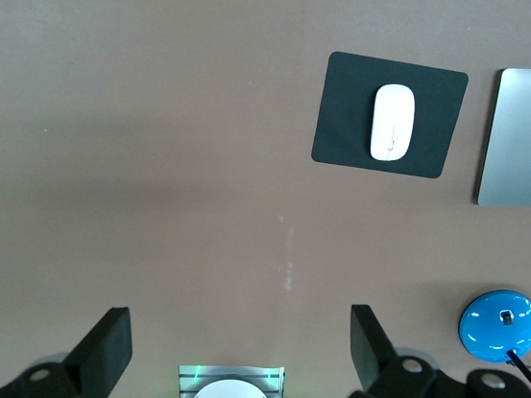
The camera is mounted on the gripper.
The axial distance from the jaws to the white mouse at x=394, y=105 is 0.375 m.
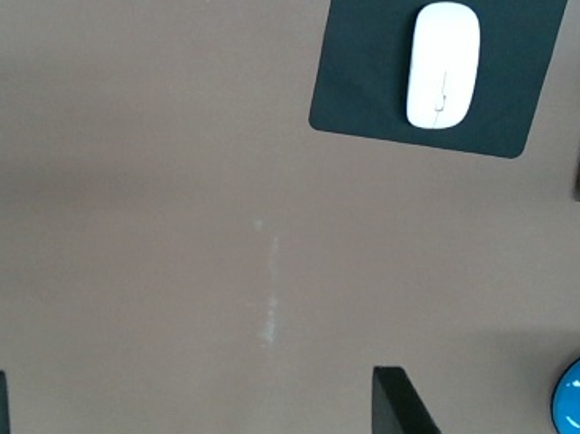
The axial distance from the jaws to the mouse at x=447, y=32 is 0.375 m.
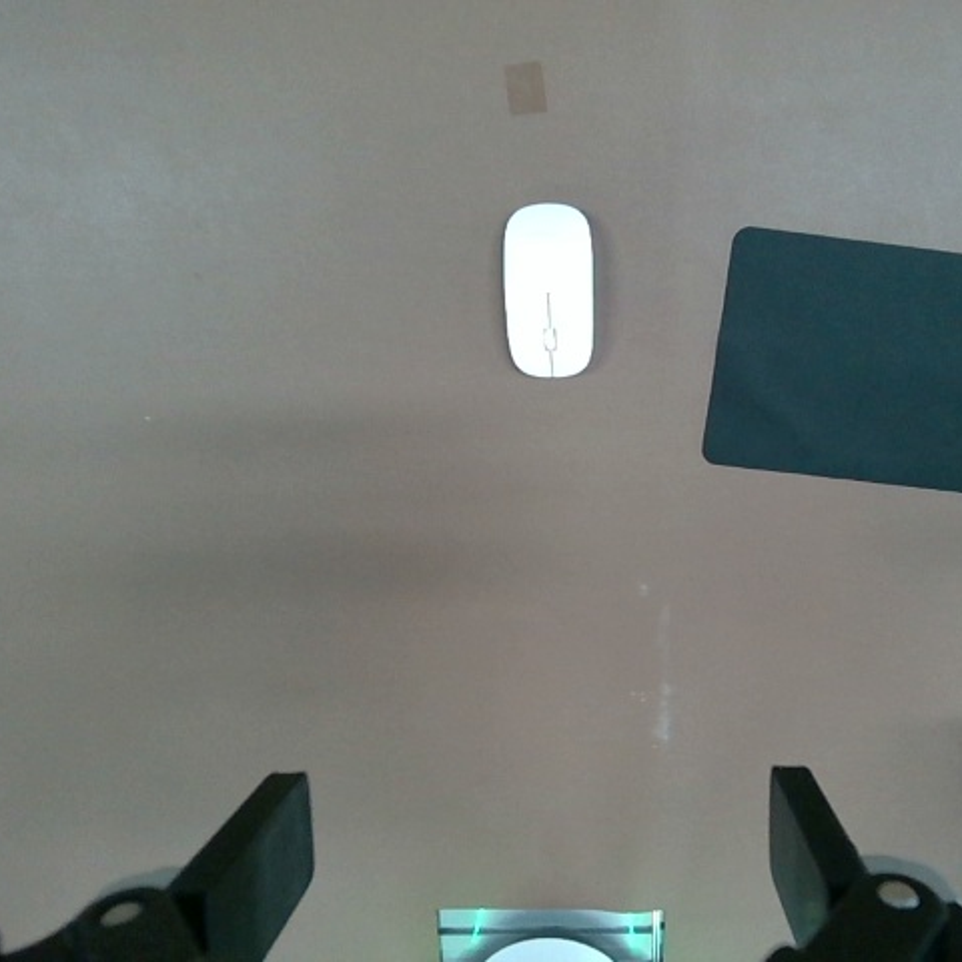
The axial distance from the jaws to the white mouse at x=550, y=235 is 0.362 m.
